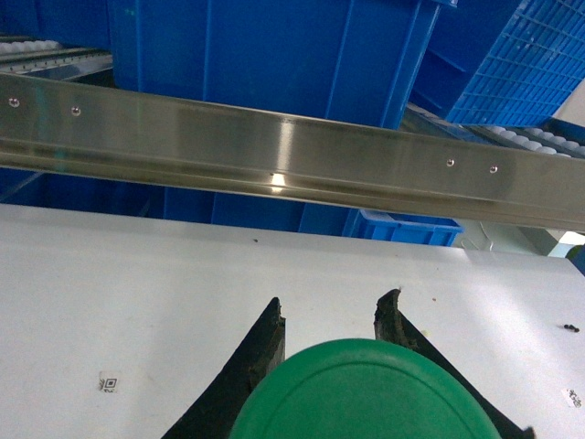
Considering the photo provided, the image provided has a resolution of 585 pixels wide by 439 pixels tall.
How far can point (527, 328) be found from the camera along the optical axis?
448 millimetres

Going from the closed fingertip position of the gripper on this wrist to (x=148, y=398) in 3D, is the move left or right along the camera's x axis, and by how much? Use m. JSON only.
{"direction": "left", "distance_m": 0.135}

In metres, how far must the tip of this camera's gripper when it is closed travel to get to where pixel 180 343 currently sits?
0.295

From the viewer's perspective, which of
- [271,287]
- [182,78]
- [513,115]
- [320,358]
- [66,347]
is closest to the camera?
[320,358]

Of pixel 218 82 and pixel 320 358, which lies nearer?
pixel 320 358

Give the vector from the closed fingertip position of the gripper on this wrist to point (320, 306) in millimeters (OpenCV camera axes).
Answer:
(17, 73, 319)

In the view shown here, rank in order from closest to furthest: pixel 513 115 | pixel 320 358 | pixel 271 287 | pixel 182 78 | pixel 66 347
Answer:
pixel 320 358, pixel 66 347, pixel 182 78, pixel 271 287, pixel 513 115

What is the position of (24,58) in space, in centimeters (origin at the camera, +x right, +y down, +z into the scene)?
(-49.5, -29.9, 66.1)

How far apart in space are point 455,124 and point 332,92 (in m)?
0.362

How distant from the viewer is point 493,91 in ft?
2.119

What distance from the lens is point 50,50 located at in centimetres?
73.9

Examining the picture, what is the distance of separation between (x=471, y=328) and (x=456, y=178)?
7.15 inches

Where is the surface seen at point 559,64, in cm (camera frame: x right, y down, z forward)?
(49.6, -30.1, 68.5)

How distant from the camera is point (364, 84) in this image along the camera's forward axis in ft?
1.304

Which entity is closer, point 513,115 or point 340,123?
point 340,123

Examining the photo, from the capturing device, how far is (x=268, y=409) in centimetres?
6.5

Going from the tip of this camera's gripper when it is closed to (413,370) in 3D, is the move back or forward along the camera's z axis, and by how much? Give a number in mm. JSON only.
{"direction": "back", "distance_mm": 32}

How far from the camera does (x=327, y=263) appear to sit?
0.479 metres

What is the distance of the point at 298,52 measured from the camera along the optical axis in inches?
14.73

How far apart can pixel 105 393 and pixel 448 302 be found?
0.391 metres

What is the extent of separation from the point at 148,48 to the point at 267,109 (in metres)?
0.131

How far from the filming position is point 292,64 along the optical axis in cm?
38.0

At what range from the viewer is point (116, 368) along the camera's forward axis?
0.322 m

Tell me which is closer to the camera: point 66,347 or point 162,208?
point 66,347

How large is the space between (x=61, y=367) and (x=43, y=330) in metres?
0.048

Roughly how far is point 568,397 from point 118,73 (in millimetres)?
576

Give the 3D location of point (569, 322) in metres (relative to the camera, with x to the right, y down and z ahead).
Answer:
(0.354, 0.128, 0.469)
